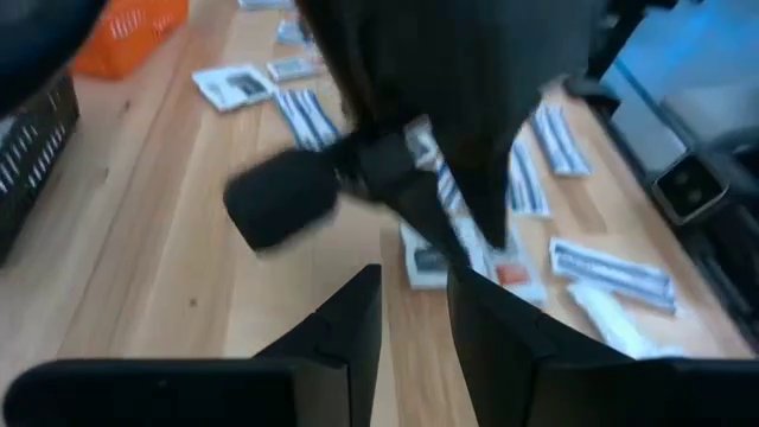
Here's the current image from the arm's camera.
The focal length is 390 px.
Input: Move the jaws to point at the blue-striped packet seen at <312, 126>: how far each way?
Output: Translate 68 mm left and 18 mm up.
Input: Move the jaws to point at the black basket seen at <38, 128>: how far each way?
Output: Translate 208 mm left and 29 mm up.
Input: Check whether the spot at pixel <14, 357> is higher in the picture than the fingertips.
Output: No.
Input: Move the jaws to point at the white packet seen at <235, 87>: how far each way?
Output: Translate 137 mm left and 48 mm up.
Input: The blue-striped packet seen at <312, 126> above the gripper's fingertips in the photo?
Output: Yes.
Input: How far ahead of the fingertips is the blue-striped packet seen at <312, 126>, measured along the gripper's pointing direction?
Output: Around 222 mm forward.
